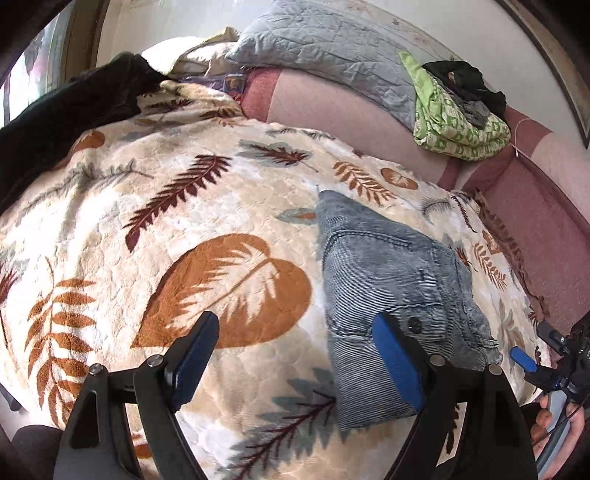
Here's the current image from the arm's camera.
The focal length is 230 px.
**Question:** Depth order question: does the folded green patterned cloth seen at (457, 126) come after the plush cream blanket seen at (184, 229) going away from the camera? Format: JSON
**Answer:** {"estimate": true}

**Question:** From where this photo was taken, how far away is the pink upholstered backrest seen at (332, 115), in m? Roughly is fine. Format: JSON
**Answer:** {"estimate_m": 0.56}

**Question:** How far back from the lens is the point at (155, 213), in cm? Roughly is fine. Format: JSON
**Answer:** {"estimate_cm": 21}

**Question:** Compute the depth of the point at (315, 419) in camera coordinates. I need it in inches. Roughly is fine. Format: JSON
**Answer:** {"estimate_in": 5}

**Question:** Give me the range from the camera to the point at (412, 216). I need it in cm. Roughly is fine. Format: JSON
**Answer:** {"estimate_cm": 34}

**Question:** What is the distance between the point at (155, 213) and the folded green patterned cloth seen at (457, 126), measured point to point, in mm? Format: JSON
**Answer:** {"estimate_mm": 741}

